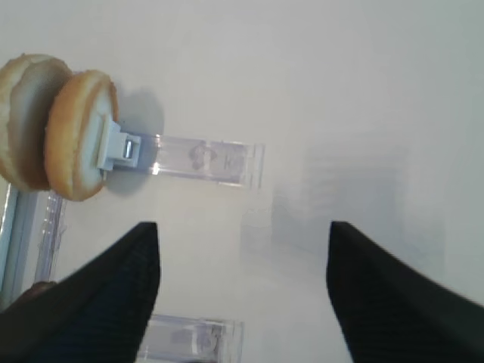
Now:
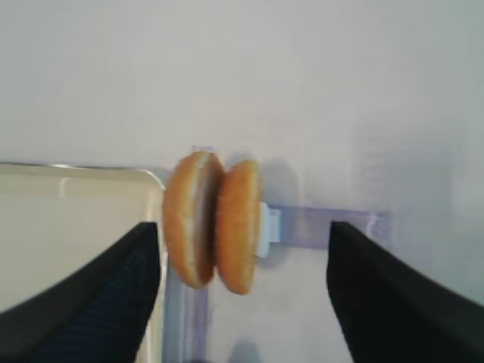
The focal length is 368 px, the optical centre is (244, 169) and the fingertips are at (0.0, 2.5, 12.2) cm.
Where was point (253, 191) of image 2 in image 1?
[86, 91]
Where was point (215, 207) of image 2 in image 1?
[50, 107]
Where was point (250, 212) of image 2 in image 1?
[78, 108]
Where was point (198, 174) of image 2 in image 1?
[28, 66]
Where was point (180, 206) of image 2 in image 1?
out of view
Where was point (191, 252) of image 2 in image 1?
[5, 140]
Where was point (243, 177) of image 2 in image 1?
[81, 78]
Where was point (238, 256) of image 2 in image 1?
[60, 151]
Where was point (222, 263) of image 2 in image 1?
[46, 160]
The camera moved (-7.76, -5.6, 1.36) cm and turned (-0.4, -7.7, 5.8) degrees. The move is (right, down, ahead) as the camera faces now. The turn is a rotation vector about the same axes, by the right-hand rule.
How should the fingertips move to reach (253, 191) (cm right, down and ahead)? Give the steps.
In image 1: (86, 91)
Lens distortion: small
With the camera's turn undone = (86, 91) rotated by (0.4, 7.7, -5.8) degrees = (135, 105)
Shift in x = 135 - 253 = -118 px
Pixels from centre = 135 - 244 = -109 px
Depth = (focal length * move right - pixels from centre * move ahead) / shift = (368 * (-7.76) - (-109) * 1.36) / (-118) = (-2855.68 - (-148.24)) / (-118) = -2707.44 / (-118) = 22.9 cm
Right of the camera = (x - centre x) * depth / focal length = (253 - 244) * 22.9 / 368 = 0.6 cm
Down from the camera = (y - centre y) * depth / focal length = (191 - 169) * 22.9 / 368 = 1.4 cm
From the fingertips = (right, down, depth) - fingertips = (0.6, 1.4, 22.9) - (0.0, 2.5, 12.2) = (0.6, -1.1, 10.7) cm
Between the fingers? no
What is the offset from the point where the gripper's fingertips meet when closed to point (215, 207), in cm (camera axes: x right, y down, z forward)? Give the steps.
In image 1: (50, 107)
Lens distortion: small
With the camera's turn undone = (50, 107) rotated by (0.4, 7.7, -5.8) degrees = (104, 124)
Shift in x = 104 - 215 = -111 px
Pixels from centre = 104 - 244 = -140 px
Depth = (focal length * move right - pixels from centre * move ahead) / shift = (368 * (-7.76) - (-140) * 1.36) / (-111) = (-2855.68 - (-190.4)) / (-111) = -2665.28 / (-111) = 24.0 cm
Right of the camera = (x - centre x) * depth / focal length = (215 - 244) * 24.0 / 368 = -1.9 cm
Down from the camera = (y - centre y) * depth / focal length = (207 - 169) * 24.0 / 368 = 2.5 cm
From the fingertips = (right, down, depth) - fingertips = (-1.9, 2.5, 24.0) - (0.0, 2.5, 12.2) = (-1.9, 0.0, 11.8) cm
Between the fingers? no
